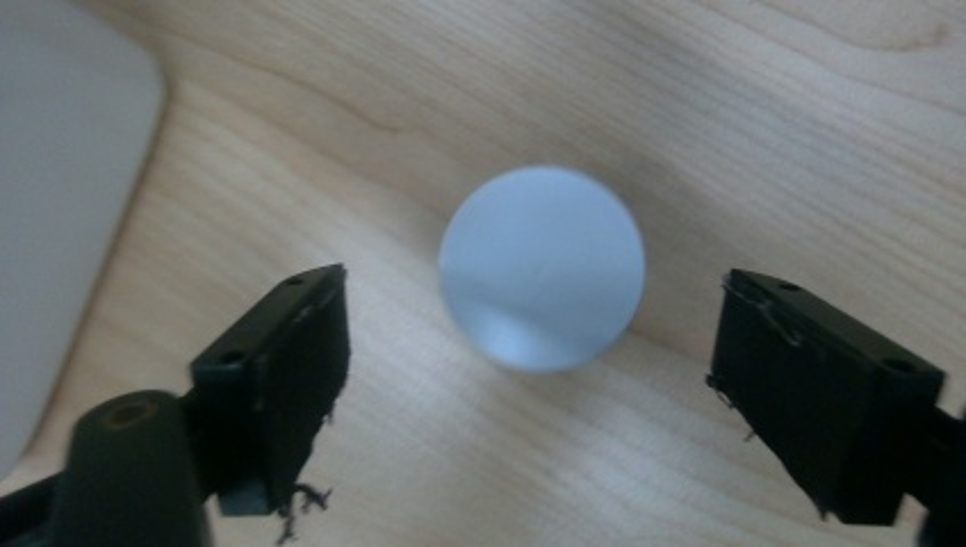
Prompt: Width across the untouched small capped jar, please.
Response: roughly 4.0 cm

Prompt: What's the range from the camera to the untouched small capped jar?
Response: It's roughly 9.6 cm from the lens.

